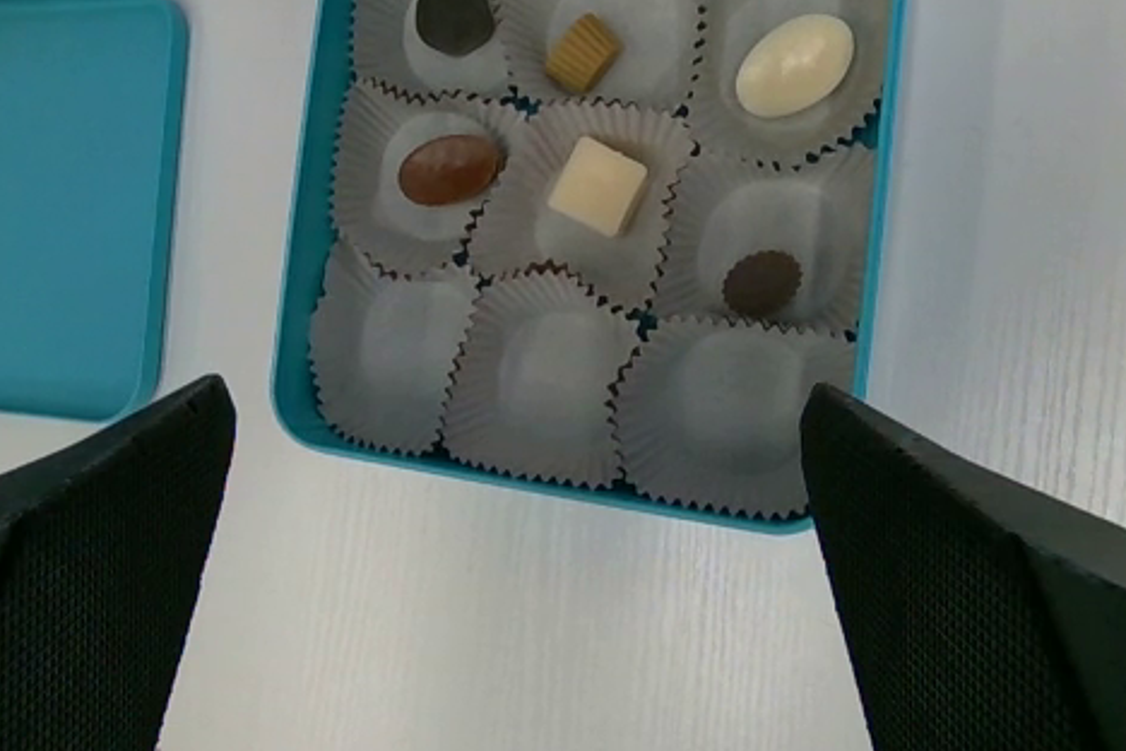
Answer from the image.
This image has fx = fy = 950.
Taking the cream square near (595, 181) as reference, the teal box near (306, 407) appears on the left side in the photo.
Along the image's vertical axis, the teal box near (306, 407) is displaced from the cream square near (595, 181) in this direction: down.
